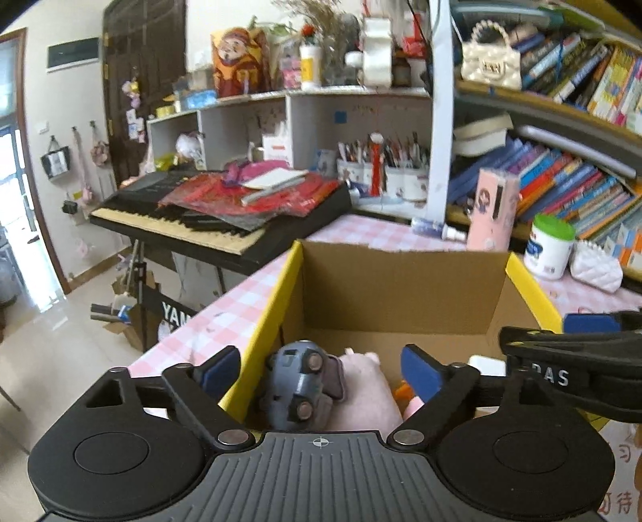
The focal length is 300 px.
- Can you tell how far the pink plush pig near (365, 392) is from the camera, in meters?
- 0.201 m
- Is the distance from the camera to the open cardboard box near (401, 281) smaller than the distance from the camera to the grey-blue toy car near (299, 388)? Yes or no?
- no
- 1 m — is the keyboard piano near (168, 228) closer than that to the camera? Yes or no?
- yes
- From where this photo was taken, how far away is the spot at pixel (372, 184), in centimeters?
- 64.4 cm
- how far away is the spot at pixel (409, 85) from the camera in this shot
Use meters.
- 0.578 m
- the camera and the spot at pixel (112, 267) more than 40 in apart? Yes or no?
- yes
